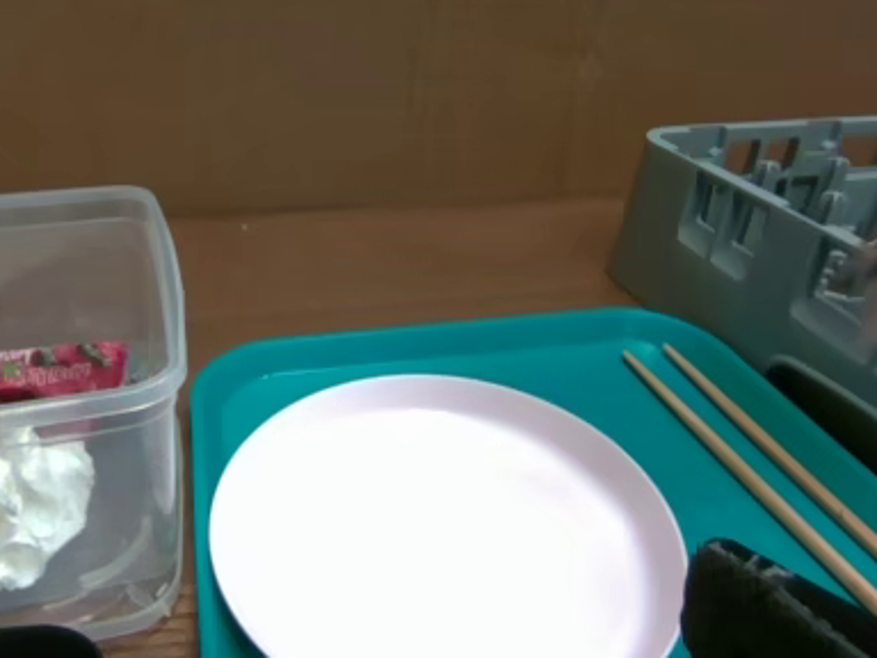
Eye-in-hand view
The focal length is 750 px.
Prompt: How far must the jaws travel forward to reach the level of the plate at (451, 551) in cm? Round it.
Response: 16

Prompt: In order to align with the red sauce packet, should the arm translate left or right?
Response: left

Prompt: How far should I advance the hand so its fingertips are level with the red sauce packet in cm? Round it.
Response: 22

Prompt: L/R offset to the plate from the tips in cm? Round it. Count left as positive.
Response: -5

